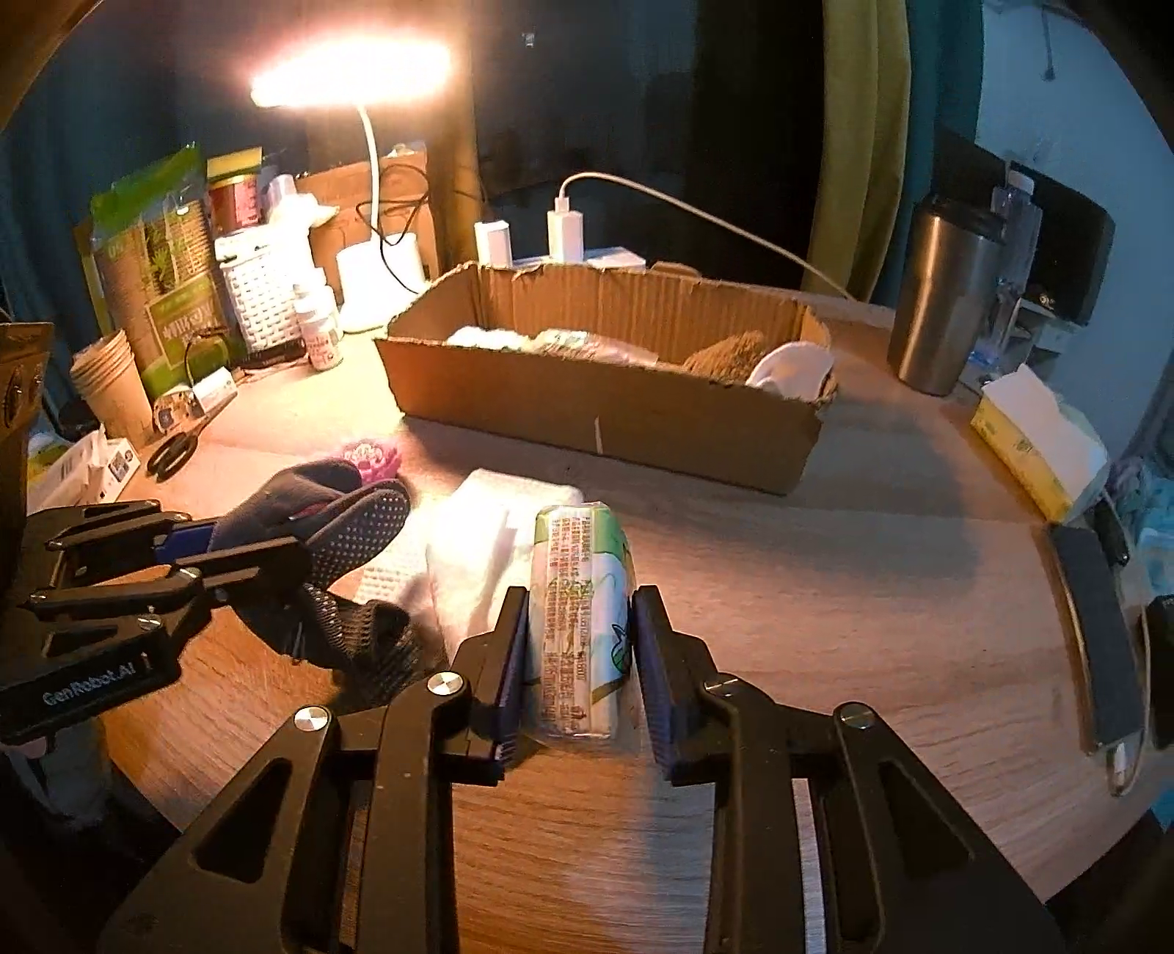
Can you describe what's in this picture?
Black gripper jaws are around a small plastic-wrapped pack on a wooden desk, with an open cardboard box, a lit lamp, a steel tumbler and assorted household items around it.
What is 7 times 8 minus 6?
50
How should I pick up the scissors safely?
By the handles, with the blades closed
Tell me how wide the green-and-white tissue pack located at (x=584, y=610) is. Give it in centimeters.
approx. 2.5 centimeters
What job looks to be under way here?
Tidying items on a desk, probably into a box
